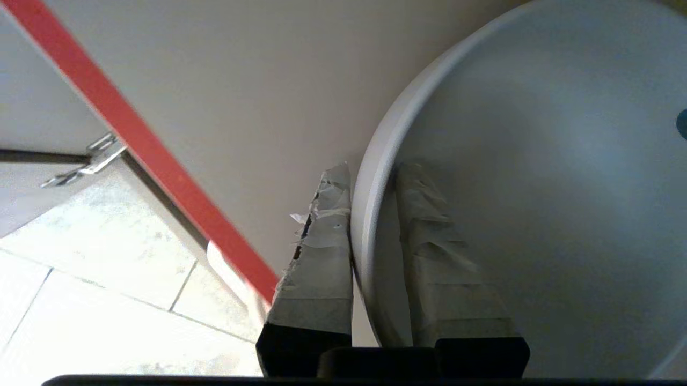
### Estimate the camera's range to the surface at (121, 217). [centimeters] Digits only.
54.6

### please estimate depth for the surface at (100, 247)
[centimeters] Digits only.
54.3

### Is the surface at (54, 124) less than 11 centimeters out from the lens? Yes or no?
no

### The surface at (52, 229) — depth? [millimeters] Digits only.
523

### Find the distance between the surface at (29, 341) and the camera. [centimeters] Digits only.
53.1

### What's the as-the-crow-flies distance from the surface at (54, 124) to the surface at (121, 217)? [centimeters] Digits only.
32.4

